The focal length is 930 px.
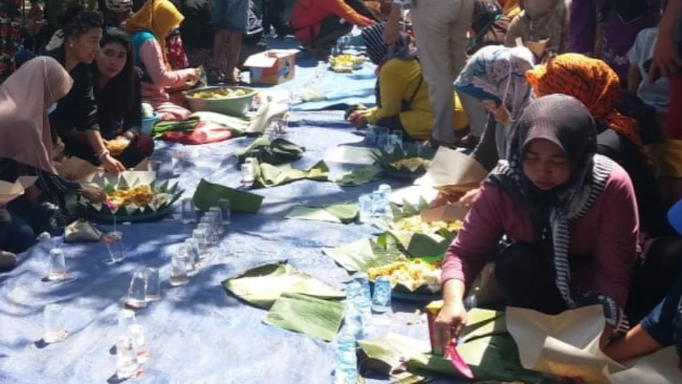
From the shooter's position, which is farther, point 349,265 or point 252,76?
point 252,76

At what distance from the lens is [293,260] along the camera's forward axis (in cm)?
402

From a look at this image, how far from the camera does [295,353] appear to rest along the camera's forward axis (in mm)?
3147

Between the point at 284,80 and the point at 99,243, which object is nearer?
the point at 99,243

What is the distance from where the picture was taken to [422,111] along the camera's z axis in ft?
19.6

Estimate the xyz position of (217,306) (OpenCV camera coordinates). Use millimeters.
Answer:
(-470, 437, 3560)

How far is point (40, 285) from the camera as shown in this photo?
3.77m

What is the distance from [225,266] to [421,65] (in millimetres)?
2404

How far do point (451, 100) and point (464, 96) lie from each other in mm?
183

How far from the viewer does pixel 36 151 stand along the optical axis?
167 inches

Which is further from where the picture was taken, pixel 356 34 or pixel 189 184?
pixel 356 34

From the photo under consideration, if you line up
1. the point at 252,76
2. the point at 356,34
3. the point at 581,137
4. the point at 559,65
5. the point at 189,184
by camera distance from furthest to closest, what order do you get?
the point at 356,34, the point at 252,76, the point at 189,184, the point at 559,65, the point at 581,137

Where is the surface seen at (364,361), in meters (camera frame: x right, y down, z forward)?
(0.08, 0.55, 3.01)

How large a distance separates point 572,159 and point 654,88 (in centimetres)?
122

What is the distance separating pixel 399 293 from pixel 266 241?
0.92m

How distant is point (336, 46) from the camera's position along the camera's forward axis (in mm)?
9476

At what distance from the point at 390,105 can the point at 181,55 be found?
172 cm

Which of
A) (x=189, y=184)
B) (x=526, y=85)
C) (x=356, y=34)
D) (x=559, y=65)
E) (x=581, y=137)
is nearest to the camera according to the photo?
(x=581, y=137)

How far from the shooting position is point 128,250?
13.7ft

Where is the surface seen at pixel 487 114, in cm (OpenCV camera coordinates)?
(85, -45, 540)

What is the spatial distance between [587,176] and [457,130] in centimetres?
319

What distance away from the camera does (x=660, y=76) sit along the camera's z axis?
123 inches

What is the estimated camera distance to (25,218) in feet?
14.0
